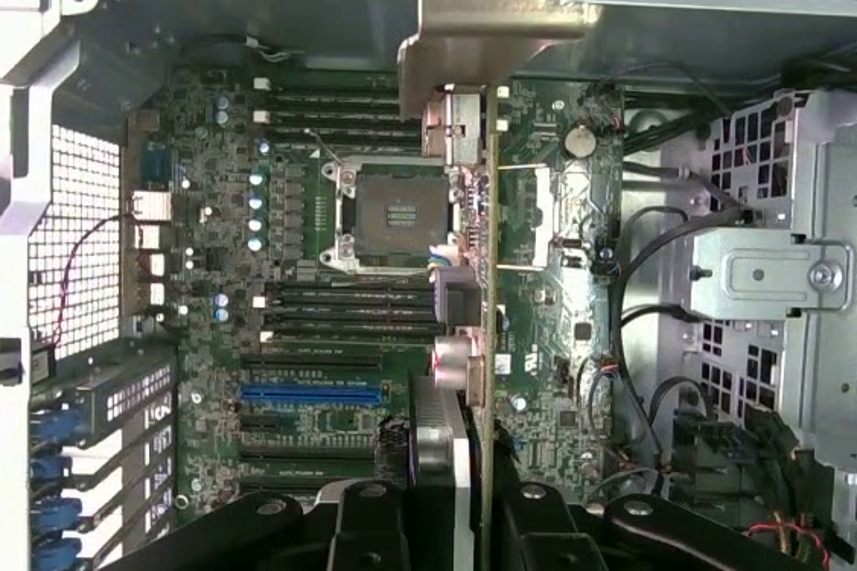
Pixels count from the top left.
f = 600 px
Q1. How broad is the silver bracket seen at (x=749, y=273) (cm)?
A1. 4.8

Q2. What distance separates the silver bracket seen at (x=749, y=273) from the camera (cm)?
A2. 31.2

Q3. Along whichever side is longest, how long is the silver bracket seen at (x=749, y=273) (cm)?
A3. 8.5

